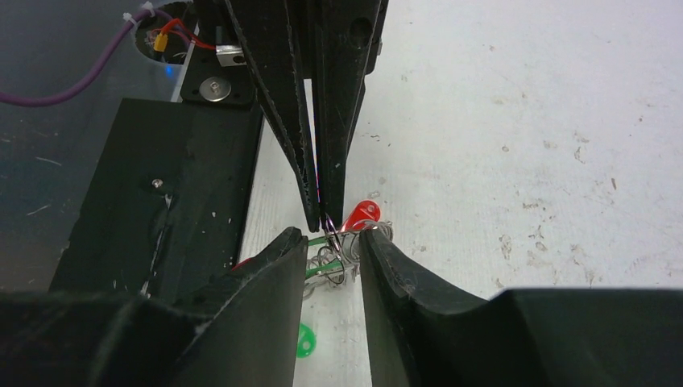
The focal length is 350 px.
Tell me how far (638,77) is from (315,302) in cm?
44.3

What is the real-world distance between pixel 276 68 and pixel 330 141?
0.104 ft

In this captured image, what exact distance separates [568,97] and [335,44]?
14.62 inches

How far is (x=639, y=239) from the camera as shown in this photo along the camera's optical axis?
0.32 meters

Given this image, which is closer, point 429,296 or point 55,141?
point 429,296

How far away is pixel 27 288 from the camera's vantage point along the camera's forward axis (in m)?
0.26

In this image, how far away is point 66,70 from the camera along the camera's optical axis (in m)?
0.34

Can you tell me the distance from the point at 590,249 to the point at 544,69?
209 mm

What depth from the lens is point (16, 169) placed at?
29.9cm

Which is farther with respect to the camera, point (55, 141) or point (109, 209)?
point (55, 141)

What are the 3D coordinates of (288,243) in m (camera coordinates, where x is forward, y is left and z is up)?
(0.120, 0.017, -0.017)

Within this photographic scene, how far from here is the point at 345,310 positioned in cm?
27.3

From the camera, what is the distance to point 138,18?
1.221 feet

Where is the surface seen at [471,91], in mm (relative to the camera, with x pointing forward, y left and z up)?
(374, -142, 109)

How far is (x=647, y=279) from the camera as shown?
30.0cm

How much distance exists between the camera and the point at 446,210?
31.4 cm

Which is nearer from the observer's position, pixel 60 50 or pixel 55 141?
pixel 55 141

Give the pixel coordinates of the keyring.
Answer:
(360, 215)
